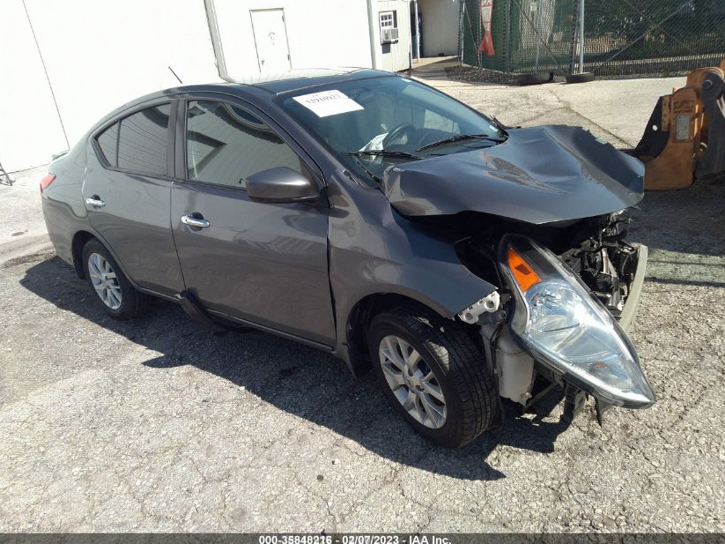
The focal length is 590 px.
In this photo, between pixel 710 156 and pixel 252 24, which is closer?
pixel 710 156

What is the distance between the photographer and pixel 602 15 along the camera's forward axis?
13.8 m

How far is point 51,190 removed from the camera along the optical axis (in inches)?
194

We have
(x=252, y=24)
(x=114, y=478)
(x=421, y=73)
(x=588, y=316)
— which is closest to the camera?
(x=588, y=316)

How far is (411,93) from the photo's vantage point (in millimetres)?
3942

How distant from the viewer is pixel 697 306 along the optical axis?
3.97 m

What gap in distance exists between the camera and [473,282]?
2.53 m

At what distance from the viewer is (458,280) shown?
256cm

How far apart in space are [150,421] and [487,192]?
2329 mm

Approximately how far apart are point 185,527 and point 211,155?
208 cm

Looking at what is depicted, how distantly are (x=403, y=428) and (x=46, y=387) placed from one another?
247cm

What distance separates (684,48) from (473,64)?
310 inches

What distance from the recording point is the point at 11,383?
406 cm

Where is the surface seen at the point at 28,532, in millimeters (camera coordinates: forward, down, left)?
(2752, 1213, 1558)

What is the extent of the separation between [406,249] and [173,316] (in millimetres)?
2741

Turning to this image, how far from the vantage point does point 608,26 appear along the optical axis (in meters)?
13.8

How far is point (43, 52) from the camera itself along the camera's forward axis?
10.1m

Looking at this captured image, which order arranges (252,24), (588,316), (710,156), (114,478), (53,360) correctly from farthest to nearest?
(252,24), (710,156), (53,360), (114,478), (588,316)

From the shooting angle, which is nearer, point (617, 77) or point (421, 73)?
point (617, 77)

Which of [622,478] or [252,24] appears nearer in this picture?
[622,478]

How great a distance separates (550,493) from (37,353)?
3.74 m

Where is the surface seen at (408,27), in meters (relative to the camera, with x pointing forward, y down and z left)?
(22.27, -9.21, -1.73)

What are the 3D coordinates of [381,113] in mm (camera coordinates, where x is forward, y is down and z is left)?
(3536, -950, -116)
